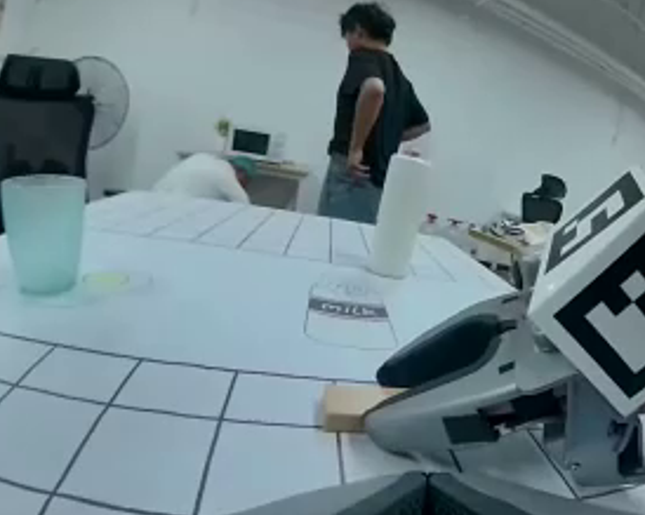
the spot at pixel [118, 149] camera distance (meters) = 3.477
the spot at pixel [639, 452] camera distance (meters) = 0.125
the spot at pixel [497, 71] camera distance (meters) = 3.338
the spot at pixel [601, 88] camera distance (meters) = 3.339
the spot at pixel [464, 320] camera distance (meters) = 0.210
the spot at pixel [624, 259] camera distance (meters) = 0.092
